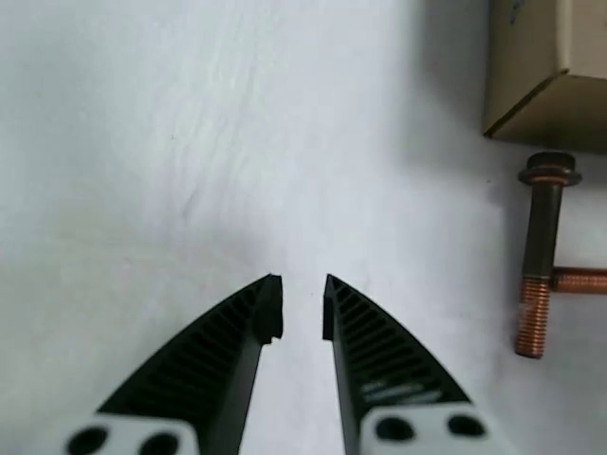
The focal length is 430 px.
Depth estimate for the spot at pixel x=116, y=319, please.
Approximately 158mm.
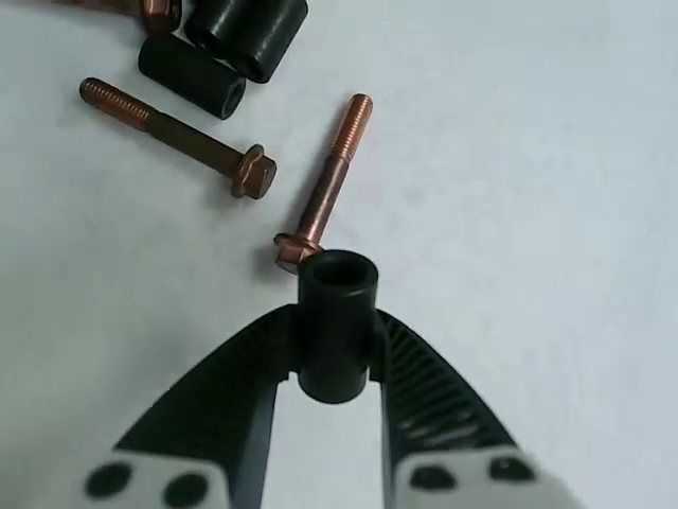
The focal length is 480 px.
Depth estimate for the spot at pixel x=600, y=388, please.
Approximately 190mm.
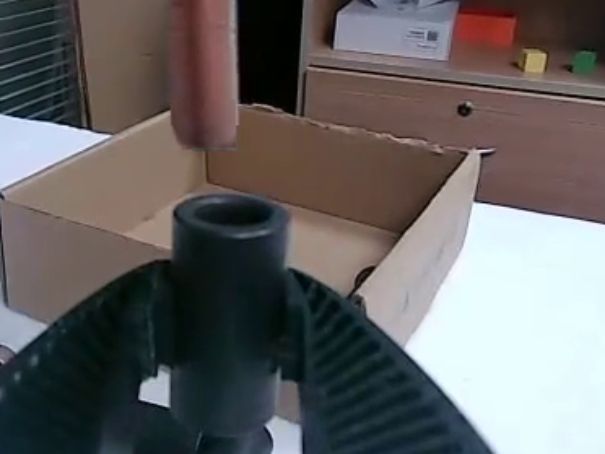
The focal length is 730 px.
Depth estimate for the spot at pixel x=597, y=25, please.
Approximately 1358mm.
